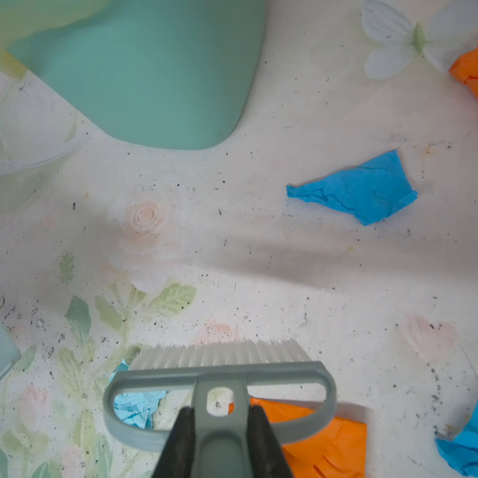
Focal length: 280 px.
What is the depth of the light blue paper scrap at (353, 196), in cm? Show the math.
Real size ≈ 4.6 cm
Edge pixels: (344, 170), (362, 223)
Apparent size = √((362 − 344)² + (223 − 170)²) = 56 px
Depth = focal length × real size ÷ apparent size = 280 × 4.6 ÷ 56 = 23.0 cm
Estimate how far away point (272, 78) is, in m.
0.292
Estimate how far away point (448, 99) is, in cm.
24.2
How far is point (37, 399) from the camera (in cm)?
31.1
